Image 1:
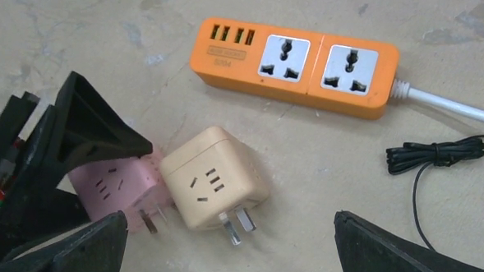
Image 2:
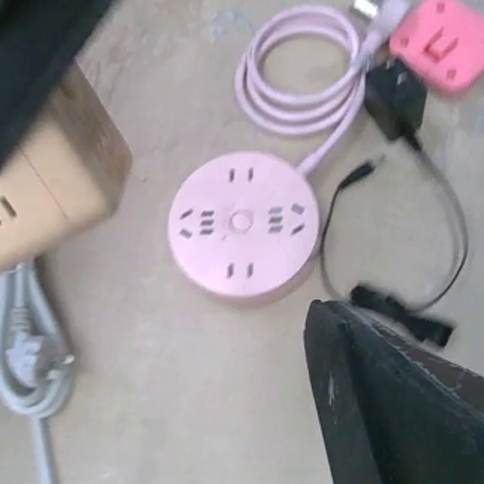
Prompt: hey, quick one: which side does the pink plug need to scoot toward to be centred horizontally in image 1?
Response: right

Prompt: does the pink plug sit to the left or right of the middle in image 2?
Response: right

